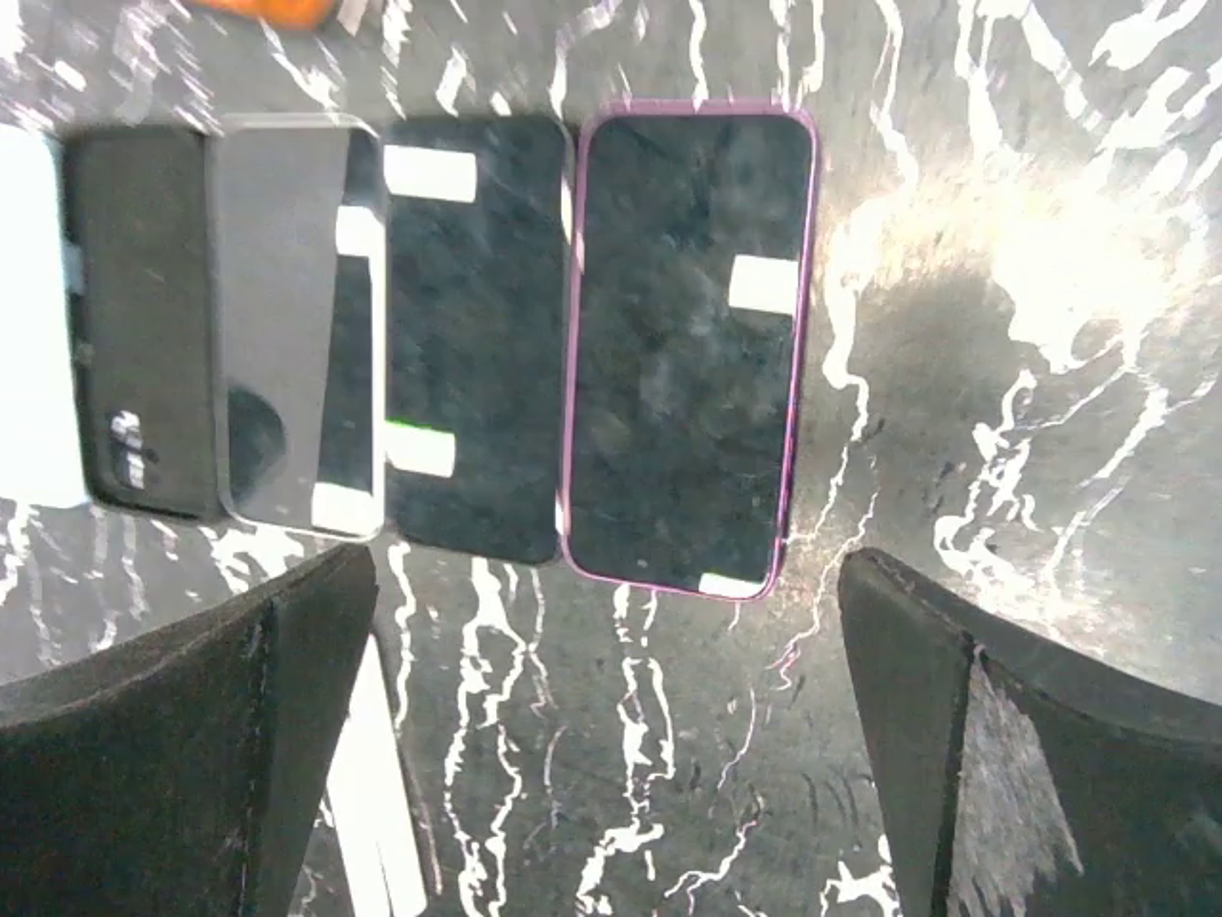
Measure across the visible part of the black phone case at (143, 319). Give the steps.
Physical span: about 15.0 cm
Opposite edges: (134, 129), (153, 512)
Apparent span = sqrt((153 - 134)^2 + (512 - 129)^2) = 383 px
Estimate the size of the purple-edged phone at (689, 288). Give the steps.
Physical span: about 15.1 cm
Opposite edges: (670, 591), (702, 105)
Apparent span = sqrt((702 - 670)^2 + (591 - 105)^2) = 487 px
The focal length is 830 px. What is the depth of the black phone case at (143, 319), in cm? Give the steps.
Depth = focal length * physical span / apparent span = 830 * 15.0 / 383 = 32.5 cm
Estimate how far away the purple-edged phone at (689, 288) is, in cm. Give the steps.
Depth = focal length * physical span / apparent span = 830 * 15.1 / 487 = 25.7 cm
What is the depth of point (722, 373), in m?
0.257
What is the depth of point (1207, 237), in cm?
21.0
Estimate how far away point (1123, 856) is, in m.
0.064
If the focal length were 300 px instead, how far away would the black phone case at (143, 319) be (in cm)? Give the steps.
Depth = focal length * physical span / apparent span = 300 * 15.0 / 383 = 11.7 cm
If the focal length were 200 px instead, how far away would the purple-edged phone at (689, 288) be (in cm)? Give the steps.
Depth = focal length * physical span / apparent span = 200 * 15.1 / 487 = 6.2 cm
